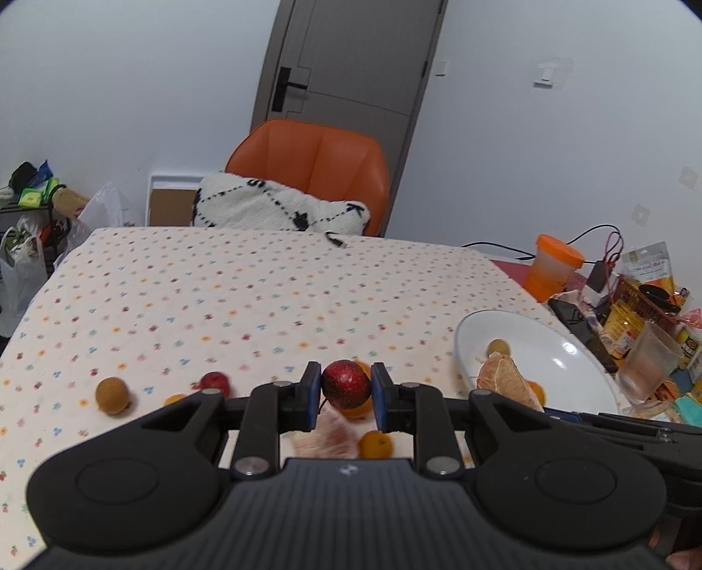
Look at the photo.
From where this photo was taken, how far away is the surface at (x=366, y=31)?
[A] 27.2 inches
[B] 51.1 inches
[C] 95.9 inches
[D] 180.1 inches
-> B
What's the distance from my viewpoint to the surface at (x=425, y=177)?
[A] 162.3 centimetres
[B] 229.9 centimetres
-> A
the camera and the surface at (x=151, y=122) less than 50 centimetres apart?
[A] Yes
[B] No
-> B
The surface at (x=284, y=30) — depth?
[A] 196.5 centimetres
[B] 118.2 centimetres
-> B
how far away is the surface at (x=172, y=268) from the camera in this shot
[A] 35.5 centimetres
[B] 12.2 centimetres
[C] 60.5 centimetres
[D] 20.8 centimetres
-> A
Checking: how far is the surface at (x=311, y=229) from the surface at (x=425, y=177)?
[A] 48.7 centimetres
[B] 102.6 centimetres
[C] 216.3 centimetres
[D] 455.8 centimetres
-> B
